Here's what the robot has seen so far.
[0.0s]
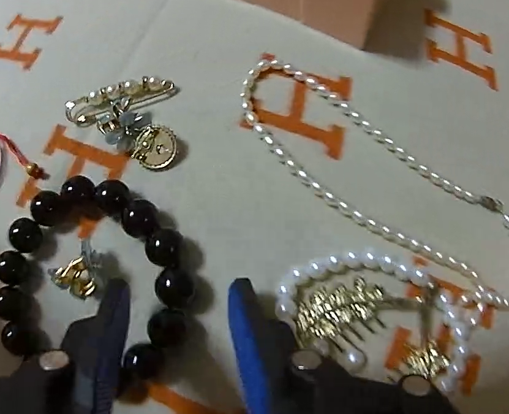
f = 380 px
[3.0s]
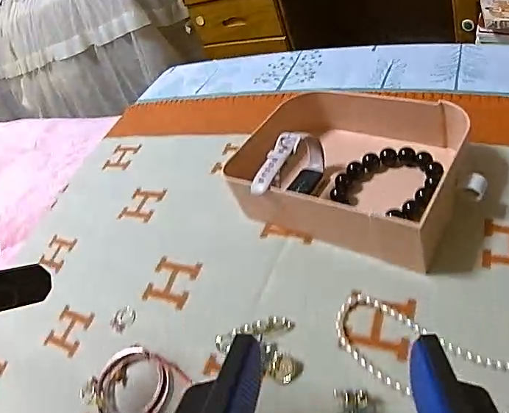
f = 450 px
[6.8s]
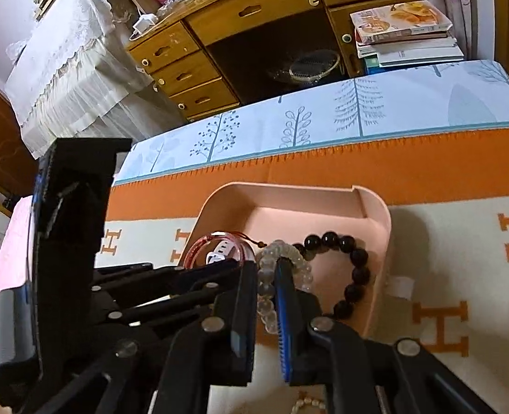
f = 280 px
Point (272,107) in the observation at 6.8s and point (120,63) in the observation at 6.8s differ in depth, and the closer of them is point (272,107) in the observation at 6.8s.
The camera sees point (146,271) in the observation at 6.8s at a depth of 181 mm.
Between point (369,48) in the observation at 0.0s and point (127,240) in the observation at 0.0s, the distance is 151 mm.
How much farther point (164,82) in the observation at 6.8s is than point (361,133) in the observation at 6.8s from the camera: 890 mm.
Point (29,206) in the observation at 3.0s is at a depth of 830 mm.
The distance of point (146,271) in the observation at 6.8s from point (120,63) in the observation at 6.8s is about 1302 mm.
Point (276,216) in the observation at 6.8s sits 284 mm from the camera.
